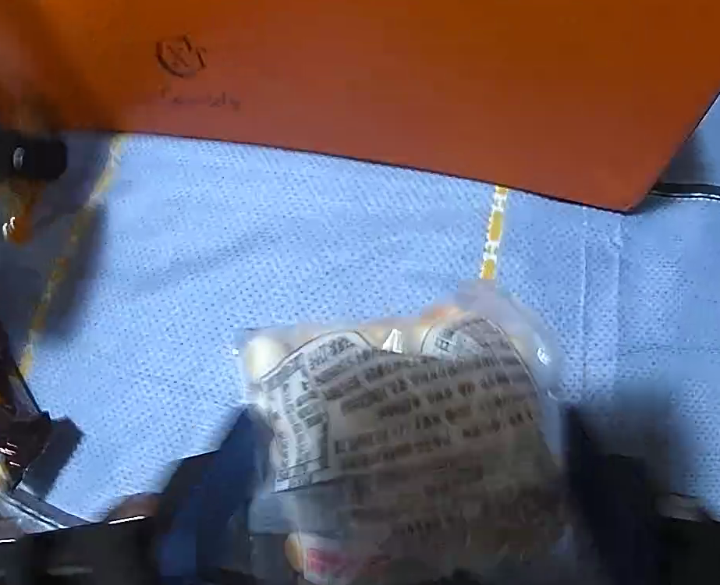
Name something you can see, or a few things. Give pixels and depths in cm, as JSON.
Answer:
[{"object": "box", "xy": [370, 5], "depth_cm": 11.6}, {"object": "blue cloth", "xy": [682, 379], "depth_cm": 13.6}]

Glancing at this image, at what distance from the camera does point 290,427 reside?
0.10m

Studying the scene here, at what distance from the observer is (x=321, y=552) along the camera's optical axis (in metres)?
0.10

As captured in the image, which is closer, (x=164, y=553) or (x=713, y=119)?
(x=164, y=553)

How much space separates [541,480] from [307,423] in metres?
0.05

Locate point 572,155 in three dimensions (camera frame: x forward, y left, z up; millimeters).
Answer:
(147, -71, 47)

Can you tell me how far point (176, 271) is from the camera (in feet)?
0.54

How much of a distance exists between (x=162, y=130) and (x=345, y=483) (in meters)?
0.17

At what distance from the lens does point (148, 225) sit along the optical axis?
0.569 feet

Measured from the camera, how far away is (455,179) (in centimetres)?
17.4

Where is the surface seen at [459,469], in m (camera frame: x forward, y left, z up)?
(0.096, -0.021, -0.038)

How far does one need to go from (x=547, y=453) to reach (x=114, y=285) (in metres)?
0.16

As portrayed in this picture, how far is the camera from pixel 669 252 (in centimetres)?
15.5

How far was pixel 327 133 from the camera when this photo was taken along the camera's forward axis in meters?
0.17

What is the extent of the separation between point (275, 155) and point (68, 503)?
6.02 inches

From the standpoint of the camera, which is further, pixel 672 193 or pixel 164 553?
pixel 672 193

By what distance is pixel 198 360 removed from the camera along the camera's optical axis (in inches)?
6.01

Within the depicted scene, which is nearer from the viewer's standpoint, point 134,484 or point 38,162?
point 134,484
